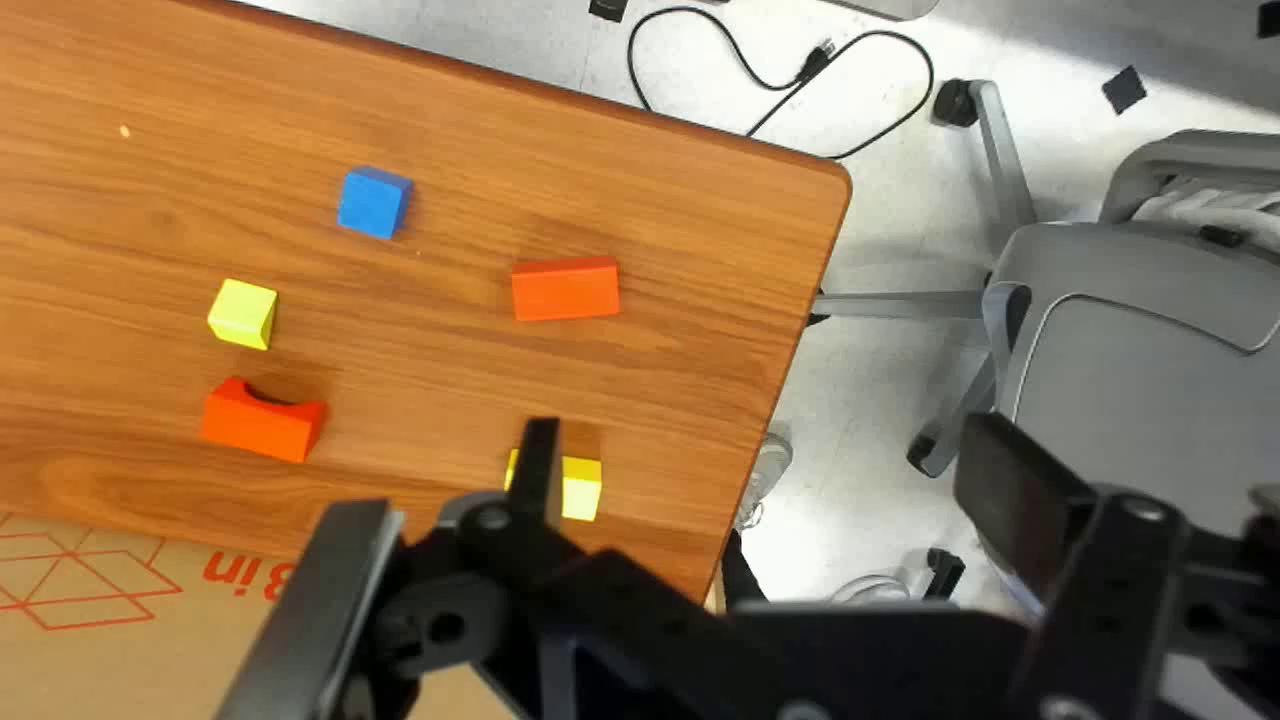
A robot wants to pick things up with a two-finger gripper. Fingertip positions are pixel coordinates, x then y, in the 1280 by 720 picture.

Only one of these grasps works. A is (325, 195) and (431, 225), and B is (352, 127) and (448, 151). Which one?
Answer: A

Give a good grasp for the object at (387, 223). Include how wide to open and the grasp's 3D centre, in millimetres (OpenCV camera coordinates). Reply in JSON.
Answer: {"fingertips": [[334, 183], [426, 214]], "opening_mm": 52, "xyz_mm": [-147, -92, 414]}

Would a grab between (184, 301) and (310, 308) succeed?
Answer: Yes

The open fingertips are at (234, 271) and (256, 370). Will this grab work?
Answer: No

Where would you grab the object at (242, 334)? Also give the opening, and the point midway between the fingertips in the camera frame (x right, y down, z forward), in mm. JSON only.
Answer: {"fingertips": [[200, 305], [290, 329]], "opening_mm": 52, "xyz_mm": [-236, -27, 439]}

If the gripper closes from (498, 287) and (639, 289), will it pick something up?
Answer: Yes

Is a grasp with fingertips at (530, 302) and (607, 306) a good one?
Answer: No

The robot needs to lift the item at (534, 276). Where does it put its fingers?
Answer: [[563, 238], [575, 323]]

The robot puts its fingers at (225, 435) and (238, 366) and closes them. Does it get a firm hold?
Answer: Yes

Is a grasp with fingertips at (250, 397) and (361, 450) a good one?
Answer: No

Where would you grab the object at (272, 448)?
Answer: [[269, 466], [286, 360]]

